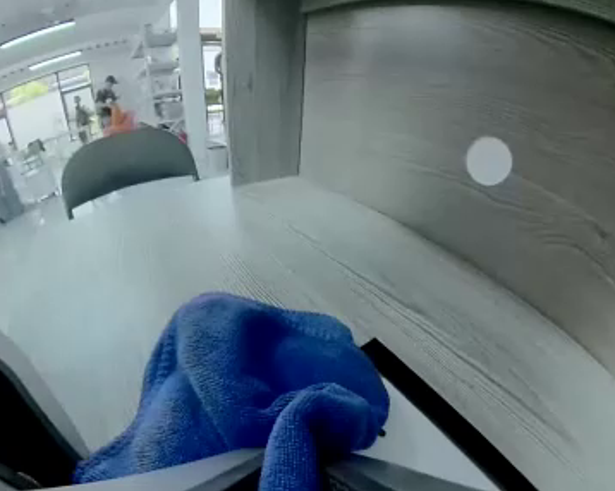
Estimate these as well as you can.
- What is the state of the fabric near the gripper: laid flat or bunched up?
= Bunched up
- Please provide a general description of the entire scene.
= A blue textured cloth is at the gripper in the foreground, above a pale surface with a wood-grain pattern. A grey wood-grain panel bearing a pale round spot rises on the right. In the background on the left, a dark chair back, shelving and people are visible in a bright room.
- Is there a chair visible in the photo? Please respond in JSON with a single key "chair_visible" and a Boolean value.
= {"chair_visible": true}
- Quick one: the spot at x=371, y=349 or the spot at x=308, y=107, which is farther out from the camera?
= spot at x=308, y=107
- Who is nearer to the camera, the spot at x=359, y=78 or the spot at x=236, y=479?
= spot at x=236, y=479
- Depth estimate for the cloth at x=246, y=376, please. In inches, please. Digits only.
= 4.2
